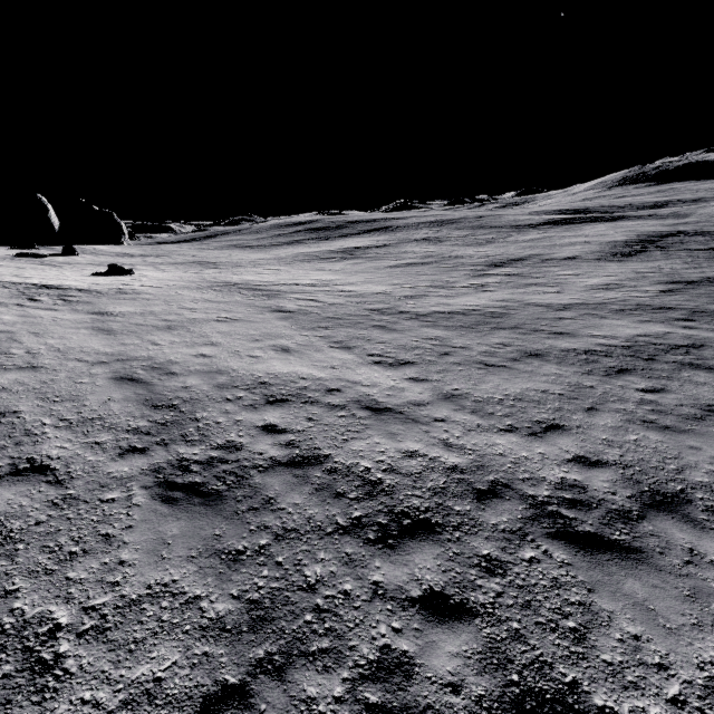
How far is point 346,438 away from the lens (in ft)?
22.4

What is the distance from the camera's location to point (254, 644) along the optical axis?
3.67 m

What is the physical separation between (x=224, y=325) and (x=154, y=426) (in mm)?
6598

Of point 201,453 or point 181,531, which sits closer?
point 181,531

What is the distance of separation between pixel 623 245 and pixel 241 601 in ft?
118

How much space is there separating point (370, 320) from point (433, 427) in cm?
767

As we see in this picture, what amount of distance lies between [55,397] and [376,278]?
65.7 ft

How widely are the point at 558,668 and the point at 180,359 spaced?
9473mm

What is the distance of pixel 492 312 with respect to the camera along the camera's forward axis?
15.1m

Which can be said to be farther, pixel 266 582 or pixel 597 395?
pixel 597 395

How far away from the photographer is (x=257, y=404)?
7.77 m

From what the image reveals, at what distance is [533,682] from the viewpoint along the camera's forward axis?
11.4 ft

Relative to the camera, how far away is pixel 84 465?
5.67 metres

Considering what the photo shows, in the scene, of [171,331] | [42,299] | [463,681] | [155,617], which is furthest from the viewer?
[42,299]

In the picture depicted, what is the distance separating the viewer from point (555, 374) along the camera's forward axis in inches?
382

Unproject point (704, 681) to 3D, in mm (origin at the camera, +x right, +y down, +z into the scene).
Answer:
(3415, 3184, 3508)

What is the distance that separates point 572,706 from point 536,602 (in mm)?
941

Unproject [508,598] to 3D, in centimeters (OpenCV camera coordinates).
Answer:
(178, 285, 421)

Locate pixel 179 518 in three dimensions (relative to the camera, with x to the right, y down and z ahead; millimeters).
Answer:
(-2477, 2244, 4969)

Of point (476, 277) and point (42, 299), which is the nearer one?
point (42, 299)

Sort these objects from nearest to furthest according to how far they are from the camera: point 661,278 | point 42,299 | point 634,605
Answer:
1. point 634,605
2. point 42,299
3. point 661,278

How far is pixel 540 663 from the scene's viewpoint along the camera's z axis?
3617mm

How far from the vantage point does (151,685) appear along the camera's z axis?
3.29 metres
